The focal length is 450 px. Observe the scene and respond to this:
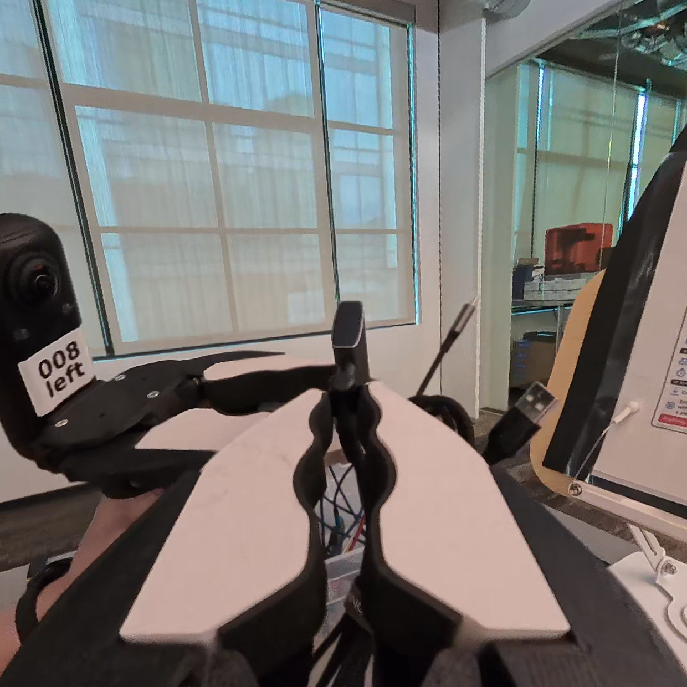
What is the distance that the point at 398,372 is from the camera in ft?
11.892

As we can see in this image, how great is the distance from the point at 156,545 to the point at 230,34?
3.462 meters

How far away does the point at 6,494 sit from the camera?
2329mm

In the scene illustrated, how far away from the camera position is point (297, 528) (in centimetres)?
7.6

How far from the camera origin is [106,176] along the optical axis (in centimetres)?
265.6

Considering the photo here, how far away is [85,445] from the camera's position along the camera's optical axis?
0.181 metres

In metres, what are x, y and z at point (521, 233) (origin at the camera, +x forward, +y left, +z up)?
(4.295, -1.622, 0.944)

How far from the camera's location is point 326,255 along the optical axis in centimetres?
336.0

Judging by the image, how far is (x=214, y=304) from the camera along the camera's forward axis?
9.737 ft

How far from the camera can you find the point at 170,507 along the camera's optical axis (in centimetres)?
8.1

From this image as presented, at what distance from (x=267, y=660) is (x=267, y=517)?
0.024 m

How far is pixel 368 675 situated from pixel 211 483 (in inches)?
12.65

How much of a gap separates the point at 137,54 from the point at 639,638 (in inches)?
129.60

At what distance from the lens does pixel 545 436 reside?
1.506 feet

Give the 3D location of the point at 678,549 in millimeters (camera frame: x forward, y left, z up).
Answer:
(1595, -1290, -800)

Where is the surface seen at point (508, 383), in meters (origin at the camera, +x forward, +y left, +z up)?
(3.942, -1.463, -0.394)
